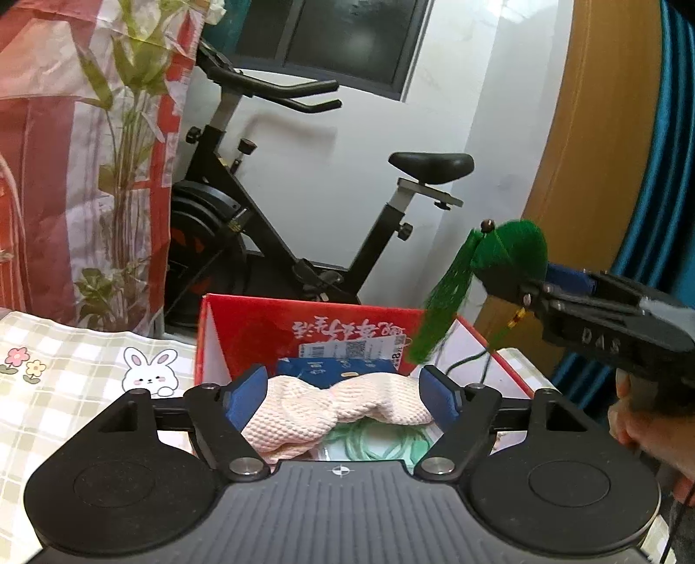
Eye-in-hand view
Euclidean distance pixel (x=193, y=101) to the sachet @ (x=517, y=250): 1111 mm
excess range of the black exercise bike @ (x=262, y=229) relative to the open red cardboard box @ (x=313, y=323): 608 mm
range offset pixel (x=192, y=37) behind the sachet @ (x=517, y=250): 354 mm
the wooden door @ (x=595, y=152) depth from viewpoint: 506 mm
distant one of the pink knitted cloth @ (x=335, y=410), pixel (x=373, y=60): Pixel (x=373, y=60)
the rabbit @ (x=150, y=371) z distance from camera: 336 mm
